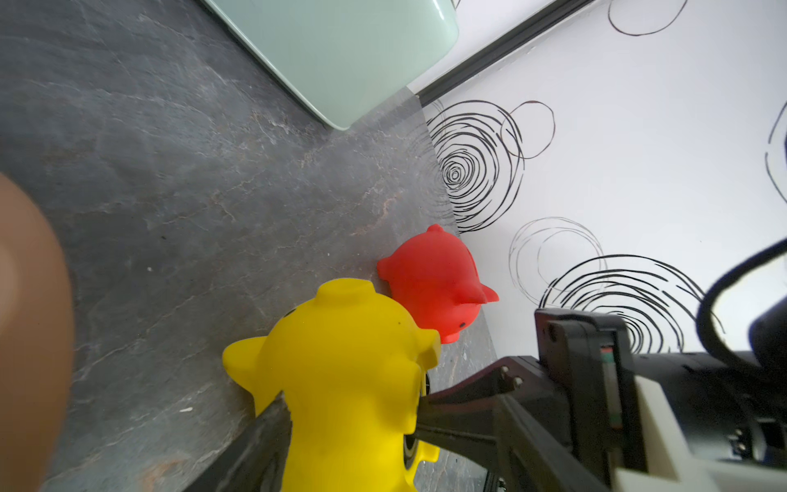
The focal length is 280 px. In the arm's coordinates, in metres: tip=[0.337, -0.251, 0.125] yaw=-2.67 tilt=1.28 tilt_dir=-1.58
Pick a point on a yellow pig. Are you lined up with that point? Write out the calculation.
Yellow pig: at (340, 374)
Going straight down, the gripper lands at: (296, 409)
Gap right in the picture ≈ 0.007 m
Gap up in the picture ≈ 0.012 m
Picture right, in the arm's axes = (cos(yaw), sin(yaw)) = (cos(-2.67), sin(-2.67)) = (-0.891, -0.454)
Picture up, in the arm's axes = (-sin(yaw), cos(yaw)) = (0.454, -0.891)
Move = gap right * picture right + gap up * picture up = 0.007 * (-0.891, -0.454) + 0.012 * (0.454, -0.891) = (-0.001, -0.014) m
Goal = tip + move = (0.337, -0.251) + (-0.001, -0.014) = (0.336, -0.265) m
Length of the move = sqrt((-0.001)^2 + (-0.014)^2) = 0.014 m
Lined up (within 0.02 m)? 0.014 < 0.02, so yes
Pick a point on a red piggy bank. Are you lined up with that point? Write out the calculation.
Red piggy bank: at (430, 281)
Going straight down, the gripper lands at: (296, 409)
Gap right in the picture ≈ 0.149 m
Gap up in the picture ≈ 0.114 m
Picture right, in the arm's axes = (cos(yaw), sin(yaw)) = (cos(-2.67), sin(-2.67)) = (-0.891, -0.454)
Picture up, in the arm's axes = (-sin(yaw), cos(yaw)) = (0.454, -0.891)
Move = gap right * picture right + gap up * picture up = 0.149 * (-0.891, -0.454) + 0.114 * (0.454, -0.891) = (-0.081, -0.169) m
Goal = tip + move = (0.337, -0.251) + (-0.081, -0.169) = (0.256, -0.420) m
Length of the move = sqrt((-0.081)^2 + (-0.169)^2) = 0.187 m
Lined up (within 0.02 m)? 0.187 >= 0.02, so no
